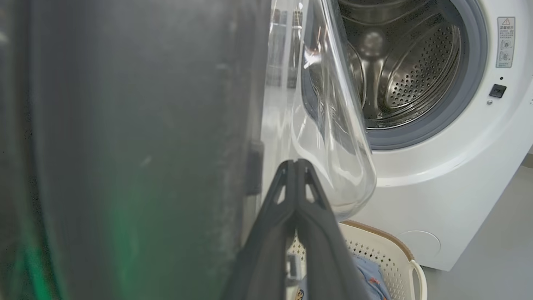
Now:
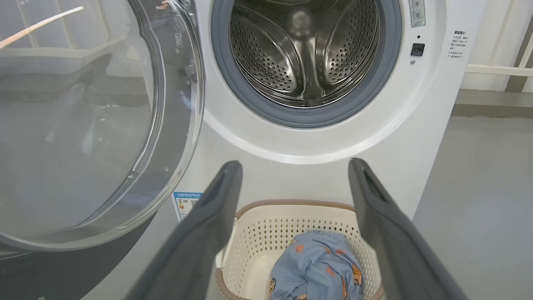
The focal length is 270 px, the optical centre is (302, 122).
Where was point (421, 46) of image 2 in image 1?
[502, 88]
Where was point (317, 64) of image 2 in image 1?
[380, 86]
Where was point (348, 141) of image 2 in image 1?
[402, 170]
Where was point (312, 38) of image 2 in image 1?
[380, 60]
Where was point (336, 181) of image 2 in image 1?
[383, 207]
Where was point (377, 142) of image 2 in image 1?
[435, 177]
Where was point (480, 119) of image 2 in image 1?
out of view
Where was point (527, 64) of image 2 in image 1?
out of view
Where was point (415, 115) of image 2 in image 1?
[481, 157]
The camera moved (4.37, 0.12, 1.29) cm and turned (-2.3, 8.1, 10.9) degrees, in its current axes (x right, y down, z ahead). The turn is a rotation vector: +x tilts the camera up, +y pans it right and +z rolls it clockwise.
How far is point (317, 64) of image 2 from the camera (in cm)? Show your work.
In image 1: (380, 86)
Lens distortion: small
Without the rotation = (380, 86) rotated by (2.3, -8.1, -10.9) degrees = (332, 66)
Disparity in x = 332 − 317 = 15 px
Pixels from centre = 332 − 302 = 30 px
Depth = (focal length × move right − pixels from centre × move ahead) / disparity = (270 × 4.37 − 30 × 1.29) / 15 = (1179.9 − 38.7) / 15 = 1141.2 / 15 = 76.1 cm
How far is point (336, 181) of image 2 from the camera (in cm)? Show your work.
In image 1: (383, 207)
Lens distortion: small
Without the rotation = (383, 207) rotated by (2.3, -8.1, -10.9) degrees = (355, 180)
Disparity in x = 355 − 336 = 19 px
Pixels from centre = 355 − 302 = 53 px
Depth = (focal length × move right − pixels from centre × move ahead) / disparity = (270 × 4.37 − 53 × 1.29) / 19 = (1179.9 − 68.37) / 19 = 1111.53 / 19 = 58.5 cm
